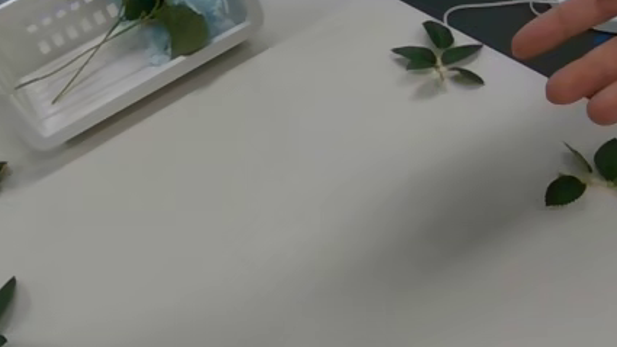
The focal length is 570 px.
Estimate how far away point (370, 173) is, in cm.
61.1
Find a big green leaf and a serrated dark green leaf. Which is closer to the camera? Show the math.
Big green leaf: at (437, 34), depth ≈ 72.4 cm
Serrated dark green leaf: at (564, 189), depth ≈ 51.5 cm
Depths: 51.5 < 72.4
Closer: serrated dark green leaf
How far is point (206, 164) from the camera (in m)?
0.685
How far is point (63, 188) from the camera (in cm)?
72.2
